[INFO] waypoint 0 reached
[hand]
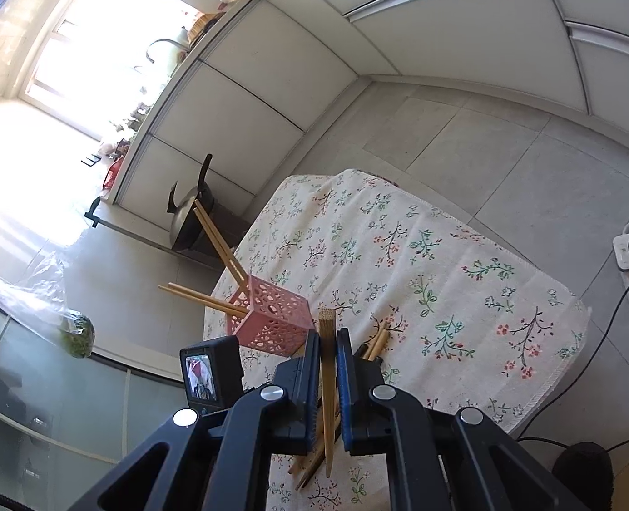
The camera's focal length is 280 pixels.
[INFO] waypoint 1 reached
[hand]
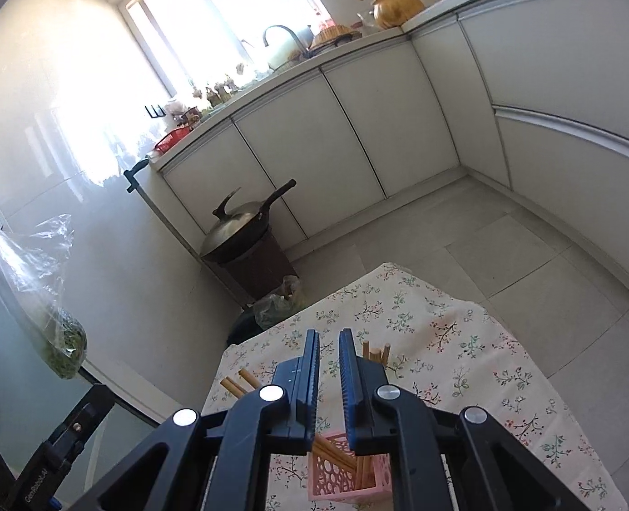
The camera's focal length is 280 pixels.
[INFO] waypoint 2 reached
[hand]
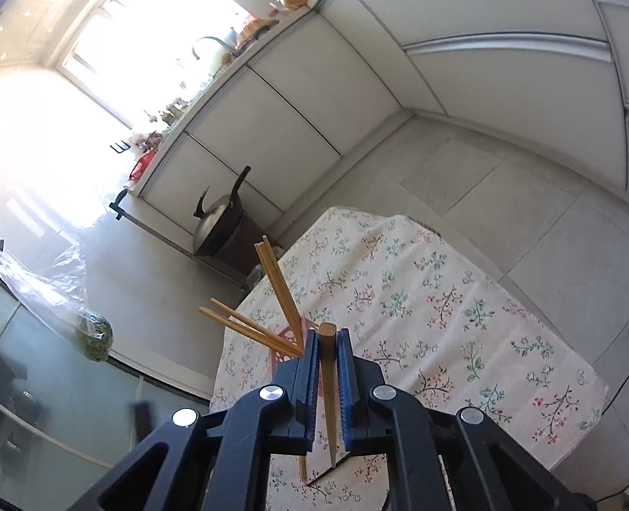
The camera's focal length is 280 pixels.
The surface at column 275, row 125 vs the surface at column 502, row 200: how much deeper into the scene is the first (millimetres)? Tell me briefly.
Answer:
529 millimetres, approximately.
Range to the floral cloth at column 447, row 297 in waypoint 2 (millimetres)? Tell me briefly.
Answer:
Around 336 millimetres.
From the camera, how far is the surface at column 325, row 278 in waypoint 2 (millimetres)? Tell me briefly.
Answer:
Roughly 536 millimetres.
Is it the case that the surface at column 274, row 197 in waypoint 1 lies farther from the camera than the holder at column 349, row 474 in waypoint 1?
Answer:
yes
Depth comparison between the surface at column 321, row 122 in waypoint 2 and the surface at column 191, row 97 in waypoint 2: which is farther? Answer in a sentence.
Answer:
The surface at column 191, row 97 in waypoint 2 is further.
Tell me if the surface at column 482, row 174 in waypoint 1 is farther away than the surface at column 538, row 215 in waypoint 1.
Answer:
yes
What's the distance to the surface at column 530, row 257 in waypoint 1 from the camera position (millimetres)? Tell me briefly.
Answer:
Maybe 670 millimetres.
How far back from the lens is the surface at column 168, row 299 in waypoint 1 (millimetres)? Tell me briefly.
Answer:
836 millimetres.
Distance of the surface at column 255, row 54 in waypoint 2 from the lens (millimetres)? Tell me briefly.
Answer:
966 millimetres or so.
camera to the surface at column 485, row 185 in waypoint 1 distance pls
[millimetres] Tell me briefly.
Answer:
Around 1070 millimetres.
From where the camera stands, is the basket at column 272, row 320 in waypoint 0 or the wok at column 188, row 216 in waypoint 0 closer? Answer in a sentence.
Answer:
The closer one is the basket.
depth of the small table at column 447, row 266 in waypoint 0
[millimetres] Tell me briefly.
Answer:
265 millimetres, roughly.
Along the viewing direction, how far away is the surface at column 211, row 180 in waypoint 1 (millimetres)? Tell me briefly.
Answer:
Roughly 1123 millimetres.
